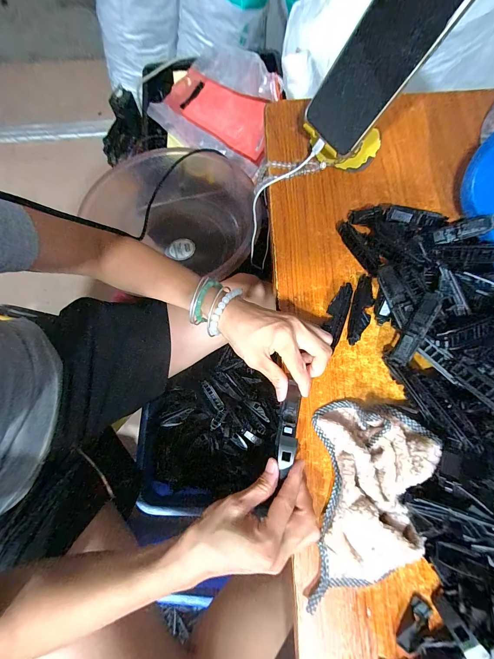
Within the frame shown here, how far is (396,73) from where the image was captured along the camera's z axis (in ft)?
0.95

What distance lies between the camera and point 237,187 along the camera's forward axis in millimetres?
604

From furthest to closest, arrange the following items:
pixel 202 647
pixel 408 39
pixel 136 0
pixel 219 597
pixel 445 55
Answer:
pixel 136 0 → pixel 445 55 → pixel 219 597 → pixel 202 647 → pixel 408 39

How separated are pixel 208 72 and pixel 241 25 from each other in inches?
6.52

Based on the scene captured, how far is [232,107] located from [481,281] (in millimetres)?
785

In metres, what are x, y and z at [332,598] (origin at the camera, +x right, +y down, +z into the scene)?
(0.079, 0.249, 0.255)

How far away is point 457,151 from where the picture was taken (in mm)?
372

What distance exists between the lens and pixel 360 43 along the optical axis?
28.2 centimetres

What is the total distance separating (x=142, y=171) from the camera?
0.63m

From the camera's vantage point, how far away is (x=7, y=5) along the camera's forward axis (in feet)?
5.10

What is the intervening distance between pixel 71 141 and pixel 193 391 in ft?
3.97

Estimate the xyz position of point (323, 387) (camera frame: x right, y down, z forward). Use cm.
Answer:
(8.4, 6.4, 30.4)

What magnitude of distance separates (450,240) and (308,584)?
1.250ft

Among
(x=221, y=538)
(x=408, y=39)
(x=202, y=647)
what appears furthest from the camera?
(x=202, y=647)

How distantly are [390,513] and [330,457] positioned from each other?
6.5 centimetres

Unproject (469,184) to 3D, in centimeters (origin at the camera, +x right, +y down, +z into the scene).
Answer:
(24.2, -15.8, 30.1)

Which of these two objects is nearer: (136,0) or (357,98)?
(357,98)

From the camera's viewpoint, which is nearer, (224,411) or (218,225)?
(224,411)

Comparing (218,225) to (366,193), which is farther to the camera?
(218,225)

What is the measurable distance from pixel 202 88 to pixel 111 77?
21.06 inches

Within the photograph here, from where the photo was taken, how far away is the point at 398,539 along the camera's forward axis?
23.1 cm

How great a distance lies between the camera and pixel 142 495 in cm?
55.0

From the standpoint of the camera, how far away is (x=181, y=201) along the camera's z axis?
27.35 inches
